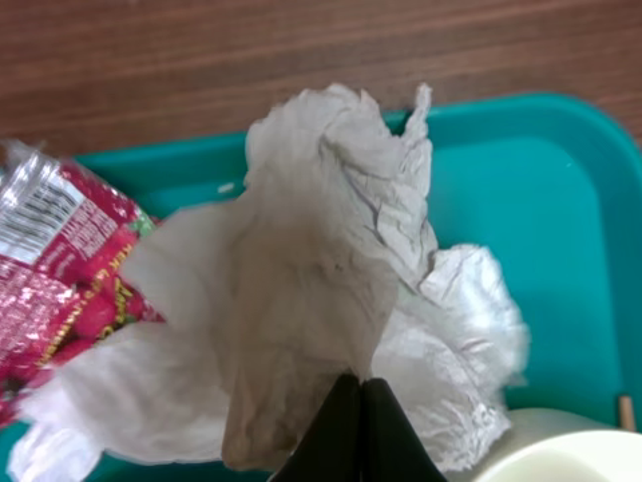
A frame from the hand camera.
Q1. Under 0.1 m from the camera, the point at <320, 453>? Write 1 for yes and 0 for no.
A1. 1

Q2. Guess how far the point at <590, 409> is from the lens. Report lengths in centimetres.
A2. about 17.3 cm

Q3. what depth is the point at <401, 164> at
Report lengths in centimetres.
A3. about 14.4 cm

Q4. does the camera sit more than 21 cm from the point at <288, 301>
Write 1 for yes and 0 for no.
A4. 0

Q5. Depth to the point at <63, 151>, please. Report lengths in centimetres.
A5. about 17.8 cm

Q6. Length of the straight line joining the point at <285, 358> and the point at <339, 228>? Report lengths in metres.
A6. about 0.041 m

